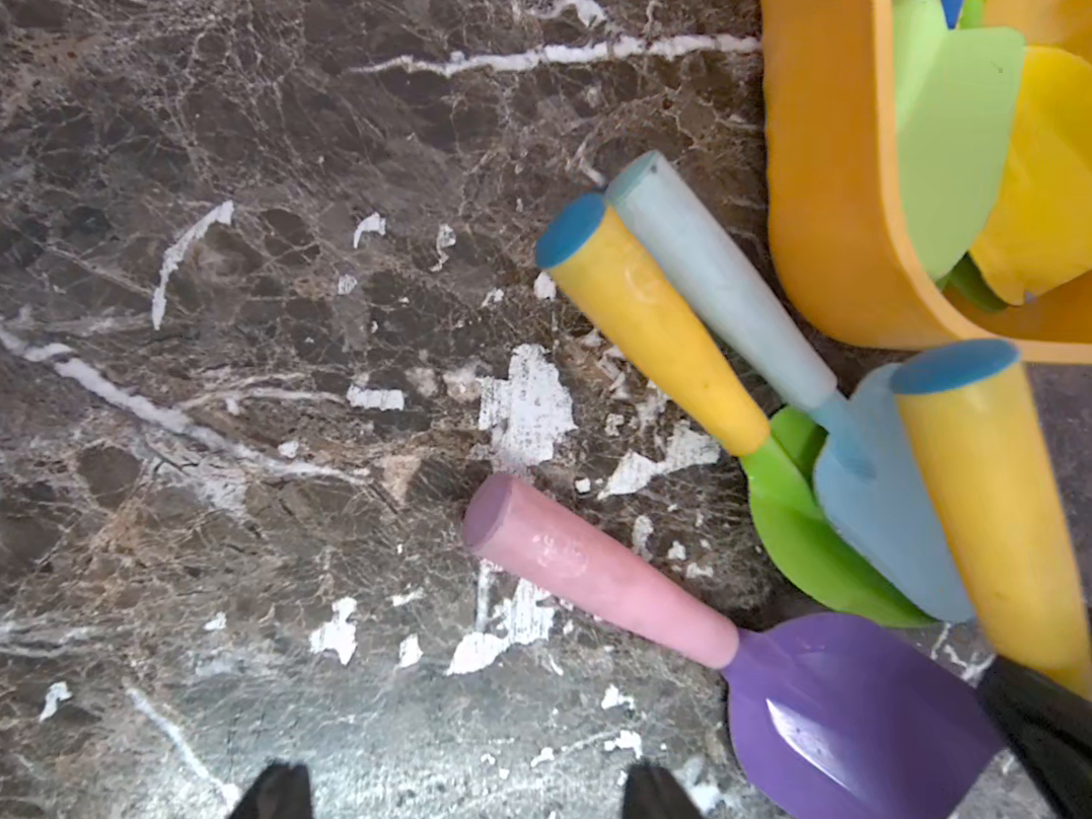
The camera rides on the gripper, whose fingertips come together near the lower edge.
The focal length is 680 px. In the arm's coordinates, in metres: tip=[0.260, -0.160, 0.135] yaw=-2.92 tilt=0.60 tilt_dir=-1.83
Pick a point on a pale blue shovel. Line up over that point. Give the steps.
Pale blue shovel: at (870, 491)
Spot straight below the gripper: (349, 609)
Offset right in the picture ≈ 0.181 m
Offset up in the picture ≈ 0.032 m
Picture right, in the arm's axes = (cos(yaw), sin(yaw)) = (cos(-2.92), sin(-2.92)) = (-0.976, -0.220)
Picture up, in the arm's axes = (-sin(yaw), cos(yaw)) = (0.220, -0.976)
Move = offset right × picture right + offset up × picture up = 0.181 × (-0.976, -0.220) + 0.032 × (0.220, -0.976) = (-0.170, -0.071) m
Goal = tip + move = (0.260, -0.160) + (-0.170, -0.071) = (0.090, -0.231) m
Length of the move = √((-0.170)² + (-0.071)²) = 0.184 m
Lined up before moving (within 0.02 m)? 0.184 ≥ 0.02, so no
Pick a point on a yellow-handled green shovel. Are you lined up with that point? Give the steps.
Yellow-handled green shovel: at (673, 347)
Spot straight below the gripper: (349, 609)
Offset right in the picture ≈ 0.089 m
Offset up in the picture ≈ 0.074 m
Picture right, in the arm's axes = (cos(yaw), sin(yaw)) = (cos(-2.92), sin(-2.92)) = (-0.976, -0.220)
Picture up, in the arm's axes = (-sin(yaw), cos(yaw)) = (0.220, -0.976)
Move = offset right × picture right + offset up × picture up = 0.089 × (-0.976, -0.220) + 0.074 × (0.220, -0.976) = (-0.071, -0.092) m
Goal = tip + move = (0.260, -0.160) + (-0.071, -0.092) = (0.189, -0.252) m
Length of the move = √((-0.071)² + (-0.092)²) = 0.116 m
Lined up (within 0.02 m)? 0.116 ≥ 0.02, so no
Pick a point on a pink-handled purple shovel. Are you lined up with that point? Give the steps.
Pink-handled purple shovel: at (778, 694)
Spot straight below the gripper: (349, 609)
Offset right in the picture ≈ 0.147 m
Offset up in the picture ≈ -0.034 m
Picture right, in the arm's axes = (cos(yaw), sin(yaw)) = (cos(-2.92), sin(-2.92)) = (-0.976, -0.220)
Picture up, in the arm's axes = (-sin(yaw), cos(yaw)) = (0.220, -0.976)
Move = offset right × picture right + offset up × picture up = 0.147 × (-0.976, -0.220) + (-0.034) × (0.220, -0.976) = (-0.151, 0.001) m
Goal = tip + move = (0.260, -0.160) + (-0.151, 0.001) = (0.109, -0.159) m
Length of the move = √((-0.151)² + 0.001²) = 0.151 m
Lined up (within 0.02 m)? 0.151 ≥ 0.02, so no
